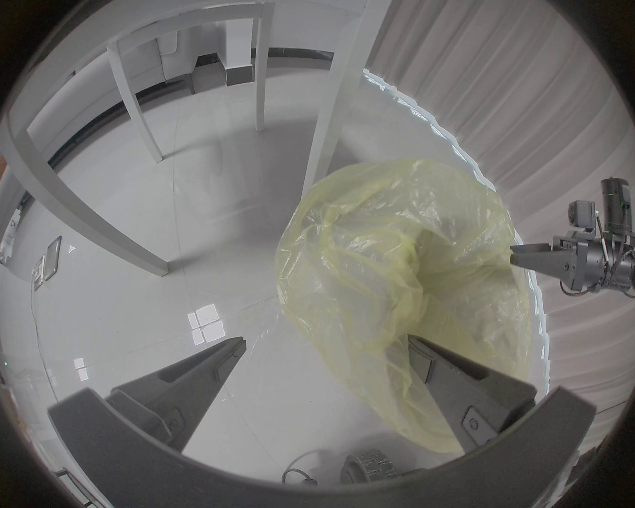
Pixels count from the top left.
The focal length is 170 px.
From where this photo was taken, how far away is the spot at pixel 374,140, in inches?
about 22.8 in
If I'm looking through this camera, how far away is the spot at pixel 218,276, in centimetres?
about 30.3 cm
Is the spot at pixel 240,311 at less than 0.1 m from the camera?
nope
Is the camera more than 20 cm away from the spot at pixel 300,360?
yep
